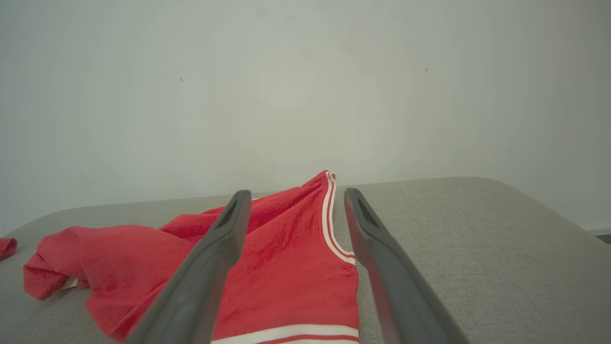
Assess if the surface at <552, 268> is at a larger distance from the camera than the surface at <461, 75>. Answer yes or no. no
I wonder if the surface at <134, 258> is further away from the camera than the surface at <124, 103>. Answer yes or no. no
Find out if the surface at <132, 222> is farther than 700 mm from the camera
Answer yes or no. no
